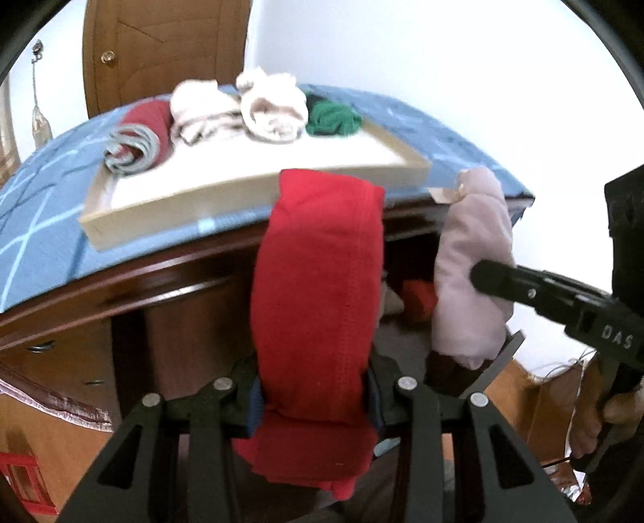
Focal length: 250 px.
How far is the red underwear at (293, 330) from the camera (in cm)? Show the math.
Real span ≈ 4.2 cm
Endpoints: (250, 326), (372, 340)
Apparent span = √((372 - 250)² + (340 - 326)²) = 123 px
Distance from the camera = focal length × real span / apparent span = 250 × 4.2 / 123 = 8.5 cm
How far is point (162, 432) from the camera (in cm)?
4.9
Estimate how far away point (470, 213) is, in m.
0.155
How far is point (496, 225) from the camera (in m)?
0.144
